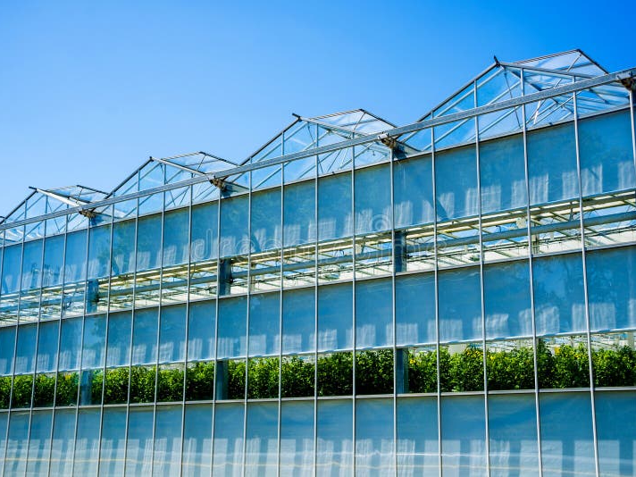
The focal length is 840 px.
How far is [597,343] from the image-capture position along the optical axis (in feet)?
80.0

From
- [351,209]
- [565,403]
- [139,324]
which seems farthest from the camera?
[139,324]

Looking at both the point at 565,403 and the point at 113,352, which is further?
the point at 113,352

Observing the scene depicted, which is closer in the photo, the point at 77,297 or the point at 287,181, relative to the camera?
the point at 287,181

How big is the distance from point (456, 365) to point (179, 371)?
1073 centimetres

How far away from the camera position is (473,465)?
21.8 m

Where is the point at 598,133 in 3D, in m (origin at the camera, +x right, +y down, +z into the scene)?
(7.26, -2.71, 21.60)

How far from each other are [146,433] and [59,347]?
6295 mm

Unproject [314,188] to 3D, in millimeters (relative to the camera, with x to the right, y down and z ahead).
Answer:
(-101, -1601, 27048)

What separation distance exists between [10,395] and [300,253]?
51.6 ft

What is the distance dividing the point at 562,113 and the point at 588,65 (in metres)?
1.52

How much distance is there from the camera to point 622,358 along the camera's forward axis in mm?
22034

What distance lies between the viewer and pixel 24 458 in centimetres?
3340

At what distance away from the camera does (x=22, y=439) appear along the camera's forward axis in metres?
33.8

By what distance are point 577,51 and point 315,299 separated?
1051 centimetres

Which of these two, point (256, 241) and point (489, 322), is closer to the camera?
point (489, 322)

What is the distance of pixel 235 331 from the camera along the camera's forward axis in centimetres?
2794

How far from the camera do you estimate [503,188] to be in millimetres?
22916

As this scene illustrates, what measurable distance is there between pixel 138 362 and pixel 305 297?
781 centimetres

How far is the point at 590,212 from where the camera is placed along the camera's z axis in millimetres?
21791

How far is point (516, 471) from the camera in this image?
69.1 ft

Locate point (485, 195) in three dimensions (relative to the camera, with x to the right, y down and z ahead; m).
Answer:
(4.64, -1.20, 23.20)

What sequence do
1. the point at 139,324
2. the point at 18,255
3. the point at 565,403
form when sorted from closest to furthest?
1. the point at 565,403
2. the point at 139,324
3. the point at 18,255
